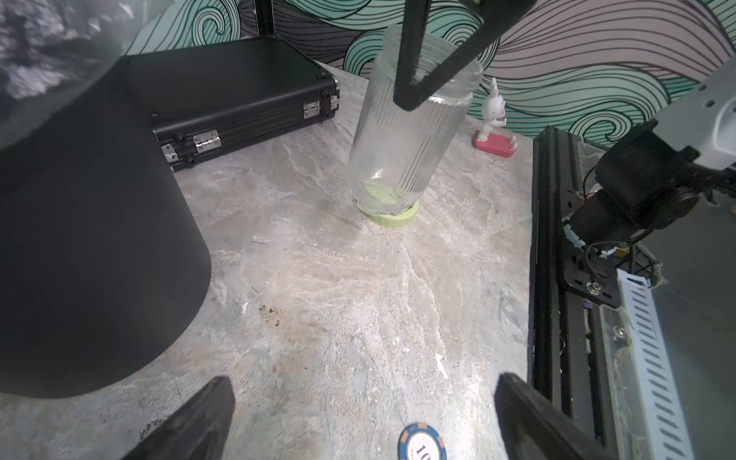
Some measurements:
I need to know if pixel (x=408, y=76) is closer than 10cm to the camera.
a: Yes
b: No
b
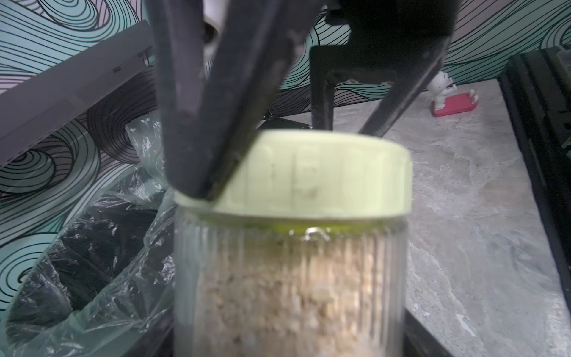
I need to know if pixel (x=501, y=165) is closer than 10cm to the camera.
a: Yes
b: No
b
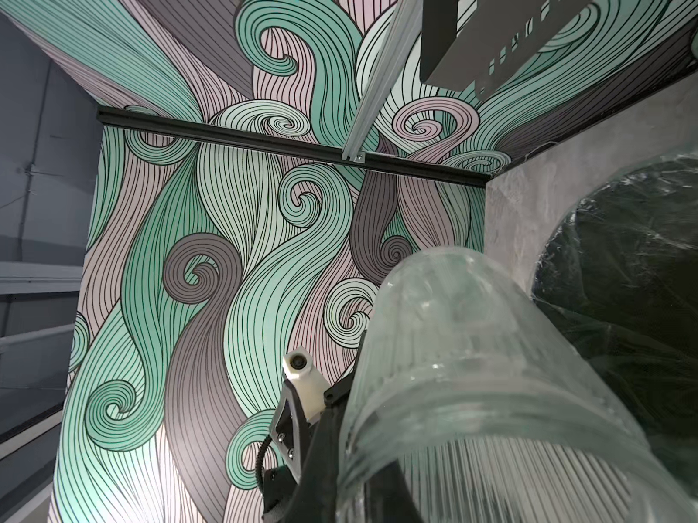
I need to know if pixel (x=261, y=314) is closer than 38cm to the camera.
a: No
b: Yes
a
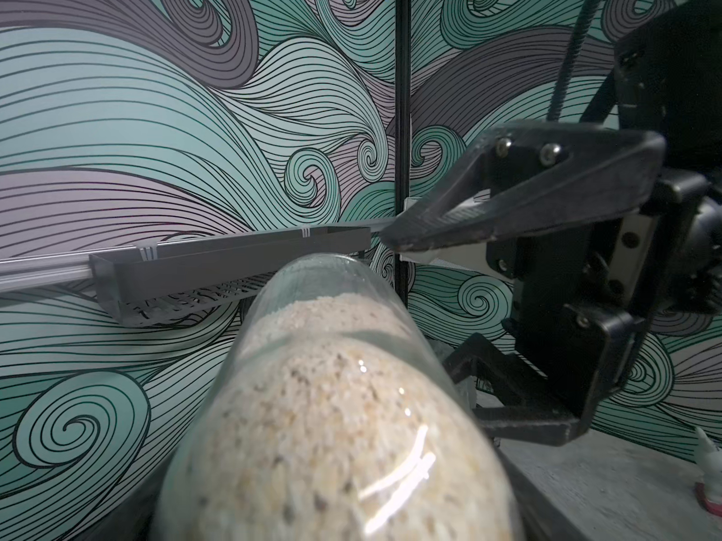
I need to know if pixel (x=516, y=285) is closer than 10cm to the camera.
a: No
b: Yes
a
